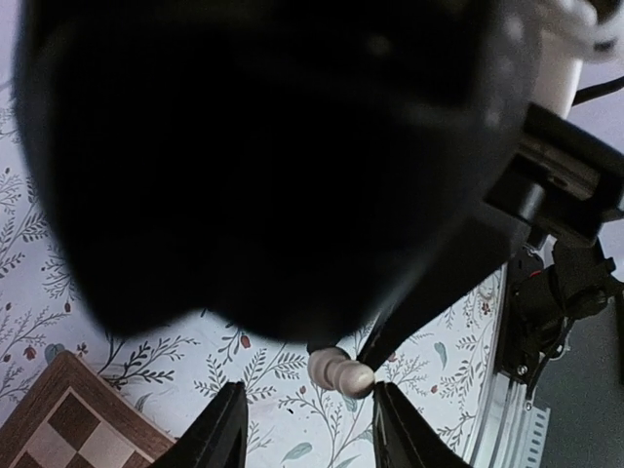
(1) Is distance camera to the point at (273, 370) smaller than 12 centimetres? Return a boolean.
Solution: false
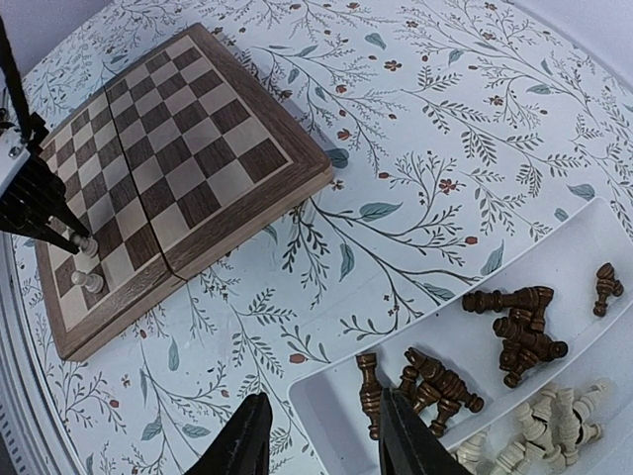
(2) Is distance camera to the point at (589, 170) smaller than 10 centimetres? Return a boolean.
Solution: false
